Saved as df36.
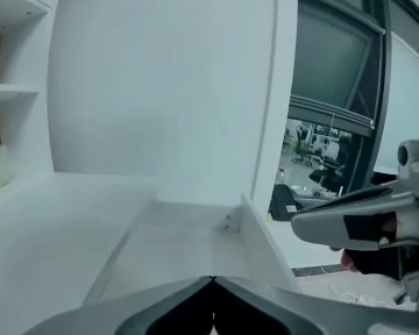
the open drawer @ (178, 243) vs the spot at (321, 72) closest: the open drawer @ (178, 243)
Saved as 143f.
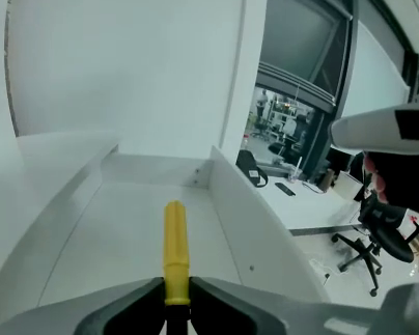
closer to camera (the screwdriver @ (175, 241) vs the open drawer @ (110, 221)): the screwdriver
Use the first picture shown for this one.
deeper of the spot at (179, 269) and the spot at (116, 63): the spot at (116, 63)
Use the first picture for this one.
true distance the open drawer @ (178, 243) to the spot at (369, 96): 1700mm
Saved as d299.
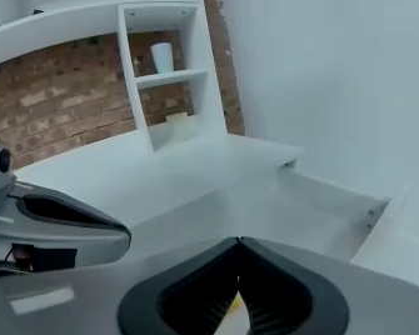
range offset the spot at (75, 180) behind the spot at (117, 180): 81mm
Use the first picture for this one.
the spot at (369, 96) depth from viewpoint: 1080mm
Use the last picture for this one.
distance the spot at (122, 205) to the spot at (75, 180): 346mm
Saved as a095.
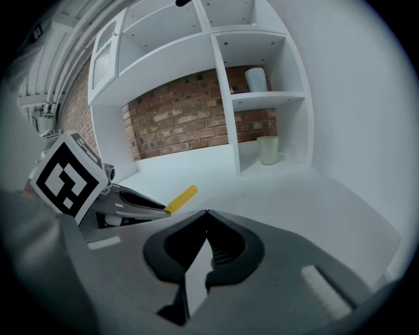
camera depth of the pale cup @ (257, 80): 274mm
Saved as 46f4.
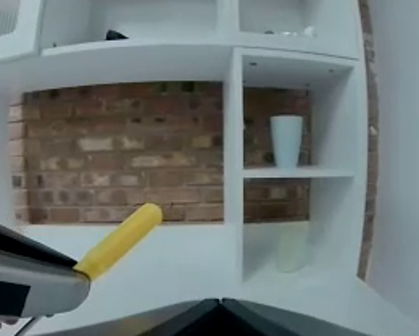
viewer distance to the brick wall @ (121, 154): 762mm
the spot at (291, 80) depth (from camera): 601mm
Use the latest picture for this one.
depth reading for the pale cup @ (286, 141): 550mm
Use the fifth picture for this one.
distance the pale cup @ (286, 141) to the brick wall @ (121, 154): 506mm
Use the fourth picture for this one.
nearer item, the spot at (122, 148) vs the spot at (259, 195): the spot at (259, 195)
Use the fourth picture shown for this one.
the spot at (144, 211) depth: 120mm
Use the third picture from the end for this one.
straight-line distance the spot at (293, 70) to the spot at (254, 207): 586mm
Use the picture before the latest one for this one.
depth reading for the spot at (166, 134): 621mm
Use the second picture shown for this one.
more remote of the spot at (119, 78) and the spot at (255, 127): the spot at (255, 127)
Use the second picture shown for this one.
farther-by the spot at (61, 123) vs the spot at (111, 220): 286mm
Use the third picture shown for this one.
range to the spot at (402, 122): 372mm
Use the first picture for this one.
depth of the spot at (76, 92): 674mm
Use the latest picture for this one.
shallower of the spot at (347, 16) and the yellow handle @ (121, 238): the yellow handle @ (121, 238)
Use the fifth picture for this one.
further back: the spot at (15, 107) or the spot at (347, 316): the spot at (15, 107)
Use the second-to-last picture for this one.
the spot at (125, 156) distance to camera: 581mm
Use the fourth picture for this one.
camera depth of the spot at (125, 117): 608mm
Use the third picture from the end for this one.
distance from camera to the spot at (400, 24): 261mm
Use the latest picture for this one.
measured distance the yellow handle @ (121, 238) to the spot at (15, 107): 881mm
